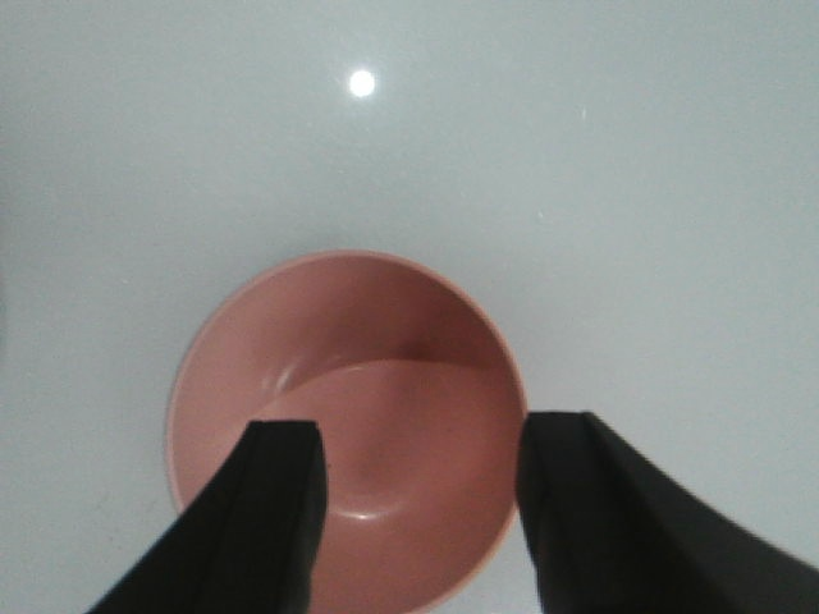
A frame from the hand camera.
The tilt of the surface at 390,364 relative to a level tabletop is 5 deg.
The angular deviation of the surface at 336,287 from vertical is 31 deg.
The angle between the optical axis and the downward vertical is 11 deg.
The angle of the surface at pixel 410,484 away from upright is 71 deg.
